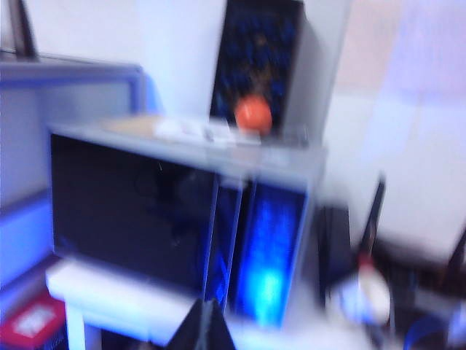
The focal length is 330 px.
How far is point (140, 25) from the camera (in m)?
1.073
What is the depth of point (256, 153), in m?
0.531
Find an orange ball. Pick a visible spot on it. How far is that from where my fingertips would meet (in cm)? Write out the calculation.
Where the fingertips would meet: at (206, 302), depth ≈ 9.6 cm
Orange ball: at (253, 114), depth ≈ 66.7 cm
Ahead = object depth - fingertip depth = 66.7 - 9.6 = 57.1 cm
Right of the fingertips ≈ 4.1 cm
Down from the fingertips ≈ -15.6 cm
Straight-line distance = √(ahead² + right² + down²) = √(57.1² + 4.1² + (-15.6)²) = 59.3 cm
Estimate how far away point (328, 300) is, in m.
0.559
